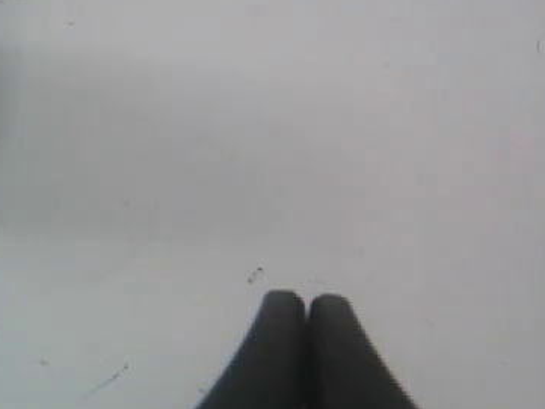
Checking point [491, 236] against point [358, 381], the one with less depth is point [358, 381].
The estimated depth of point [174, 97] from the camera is 33.3 centimetres.
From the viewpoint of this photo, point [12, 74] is 33.7 centimetres away.
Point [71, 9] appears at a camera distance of 35.0 centimetres.
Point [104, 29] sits 34.6 centimetres from the camera.
